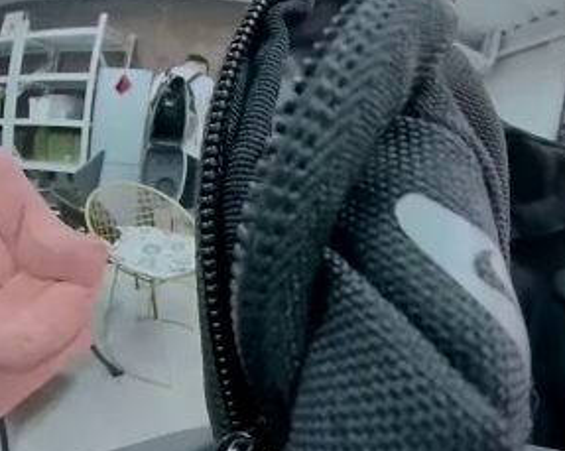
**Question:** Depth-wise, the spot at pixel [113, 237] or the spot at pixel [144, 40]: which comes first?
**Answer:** The spot at pixel [113, 237] is closer.

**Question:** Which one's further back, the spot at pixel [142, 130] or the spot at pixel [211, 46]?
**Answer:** The spot at pixel [211, 46] is further away.

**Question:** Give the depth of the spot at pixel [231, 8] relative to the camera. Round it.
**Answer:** Estimated at 2.8 m.

